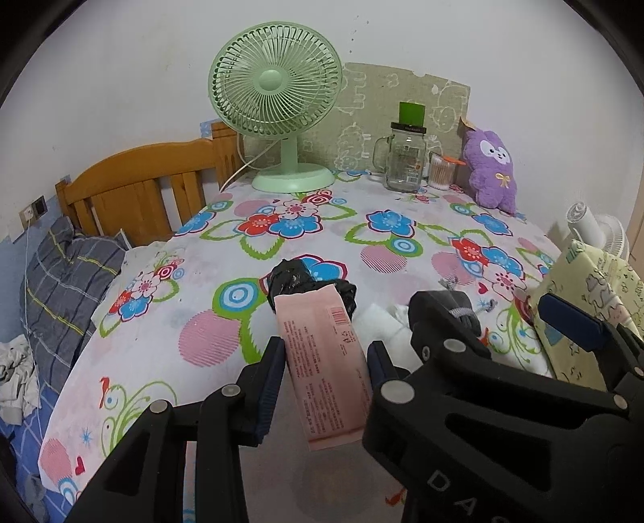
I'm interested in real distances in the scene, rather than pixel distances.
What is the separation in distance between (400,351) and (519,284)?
224 millimetres

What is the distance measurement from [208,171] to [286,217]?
40.0 cm

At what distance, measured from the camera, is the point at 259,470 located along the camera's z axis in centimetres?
11.1

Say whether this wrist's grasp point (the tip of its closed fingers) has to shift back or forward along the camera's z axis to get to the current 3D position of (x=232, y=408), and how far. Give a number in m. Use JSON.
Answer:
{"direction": "back", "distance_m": 0.064}

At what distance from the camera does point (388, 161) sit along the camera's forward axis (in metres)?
0.440

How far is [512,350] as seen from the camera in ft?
0.569

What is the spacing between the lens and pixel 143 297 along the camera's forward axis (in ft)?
0.717

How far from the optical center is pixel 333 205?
392 millimetres

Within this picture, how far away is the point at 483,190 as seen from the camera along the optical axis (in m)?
0.435

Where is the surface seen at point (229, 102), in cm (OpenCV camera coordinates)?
(-15.4, -28.8, 30.0)

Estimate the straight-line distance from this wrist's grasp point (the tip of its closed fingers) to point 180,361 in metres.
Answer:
0.123

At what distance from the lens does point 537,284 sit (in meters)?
0.246

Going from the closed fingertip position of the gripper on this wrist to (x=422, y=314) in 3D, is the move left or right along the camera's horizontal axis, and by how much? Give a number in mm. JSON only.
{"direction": "right", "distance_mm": 41}

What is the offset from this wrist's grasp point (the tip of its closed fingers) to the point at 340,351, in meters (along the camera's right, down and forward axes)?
(0.008, -0.001, -0.015)

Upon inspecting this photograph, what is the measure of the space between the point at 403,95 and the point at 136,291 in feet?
2.104

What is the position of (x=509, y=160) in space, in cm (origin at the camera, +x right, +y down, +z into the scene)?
(44.3, -29.1, 41.8)

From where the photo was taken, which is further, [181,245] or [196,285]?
[181,245]

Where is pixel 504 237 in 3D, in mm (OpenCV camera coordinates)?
(309, -76, 341)

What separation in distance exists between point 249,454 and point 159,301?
0.592 feet

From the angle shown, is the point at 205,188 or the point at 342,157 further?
the point at 205,188

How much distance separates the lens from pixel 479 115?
1.422 feet

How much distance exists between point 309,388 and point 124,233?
36.73 inches

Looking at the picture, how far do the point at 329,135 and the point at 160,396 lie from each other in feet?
1.961

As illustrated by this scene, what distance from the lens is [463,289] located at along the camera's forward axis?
23.8 cm

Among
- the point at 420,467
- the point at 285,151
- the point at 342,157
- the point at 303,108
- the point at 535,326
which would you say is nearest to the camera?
the point at 420,467

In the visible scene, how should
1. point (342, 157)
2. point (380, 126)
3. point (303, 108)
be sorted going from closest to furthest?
point (303, 108), point (380, 126), point (342, 157)
